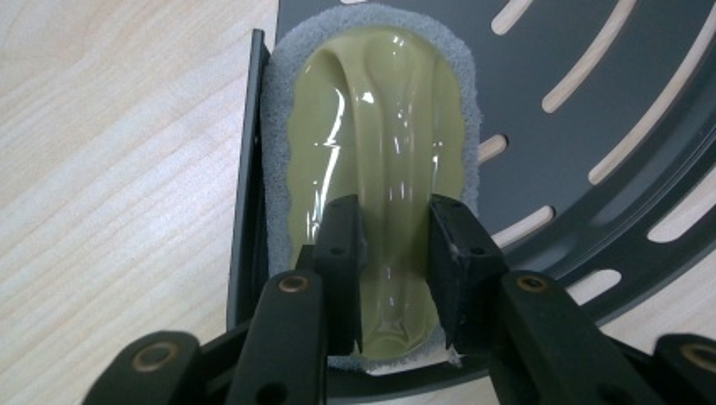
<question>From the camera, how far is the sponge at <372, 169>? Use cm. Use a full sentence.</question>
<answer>The camera is separated from the sponge at <372, 169> by 9.5 cm.</answer>
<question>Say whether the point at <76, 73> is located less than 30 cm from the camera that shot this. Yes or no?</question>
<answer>yes</answer>
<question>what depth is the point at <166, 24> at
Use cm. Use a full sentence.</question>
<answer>From the viewpoint of this photo, the point at <166, 24> is 14.5 cm away.</answer>
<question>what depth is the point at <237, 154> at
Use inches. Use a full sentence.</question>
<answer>The point at <237, 154> is at a depth of 6.1 in.</answer>
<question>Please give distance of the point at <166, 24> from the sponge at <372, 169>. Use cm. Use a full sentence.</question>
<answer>Going straight from the point at <166, 24> to the sponge at <372, 169> covers 11.3 cm.</answer>
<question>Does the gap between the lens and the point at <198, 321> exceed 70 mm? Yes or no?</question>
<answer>yes</answer>
